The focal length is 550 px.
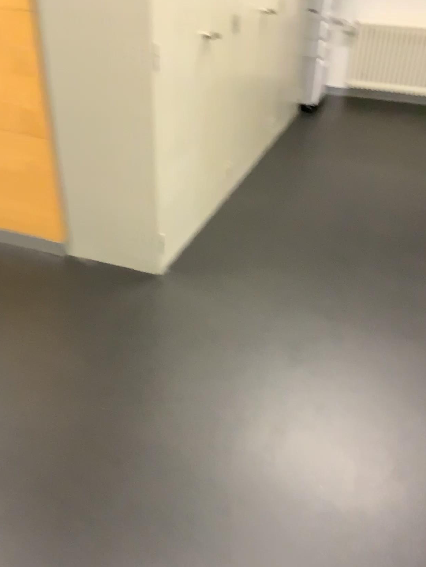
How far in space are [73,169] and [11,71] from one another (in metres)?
0.46

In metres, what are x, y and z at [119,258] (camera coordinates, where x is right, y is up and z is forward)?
(-0.45, 0.12, 2.63)

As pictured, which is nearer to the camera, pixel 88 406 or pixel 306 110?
pixel 88 406

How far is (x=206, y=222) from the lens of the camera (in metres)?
3.02

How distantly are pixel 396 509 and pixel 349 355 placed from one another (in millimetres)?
691

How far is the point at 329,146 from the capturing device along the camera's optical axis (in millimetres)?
4281

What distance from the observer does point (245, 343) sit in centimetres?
219

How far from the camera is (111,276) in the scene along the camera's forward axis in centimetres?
258

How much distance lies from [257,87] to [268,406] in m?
2.15

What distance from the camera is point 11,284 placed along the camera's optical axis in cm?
251

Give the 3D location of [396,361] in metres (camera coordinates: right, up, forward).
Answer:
(0.72, -0.30, 2.13)

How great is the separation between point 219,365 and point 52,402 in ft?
2.00

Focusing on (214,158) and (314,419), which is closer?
(314,419)

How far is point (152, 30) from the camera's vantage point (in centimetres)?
201

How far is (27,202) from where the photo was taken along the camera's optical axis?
266 centimetres

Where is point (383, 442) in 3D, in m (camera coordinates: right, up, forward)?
(0.56, -0.52, 1.77)

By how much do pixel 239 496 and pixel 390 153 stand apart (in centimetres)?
335

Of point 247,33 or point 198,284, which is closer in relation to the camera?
point 198,284

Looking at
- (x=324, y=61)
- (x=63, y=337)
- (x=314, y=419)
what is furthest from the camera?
(x=324, y=61)

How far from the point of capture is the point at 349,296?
2.50 meters

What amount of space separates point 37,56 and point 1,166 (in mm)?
598

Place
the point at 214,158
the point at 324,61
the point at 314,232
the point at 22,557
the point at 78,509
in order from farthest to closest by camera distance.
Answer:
the point at 324,61 → the point at 314,232 → the point at 214,158 → the point at 78,509 → the point at 22,557

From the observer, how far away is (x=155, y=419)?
1825mm
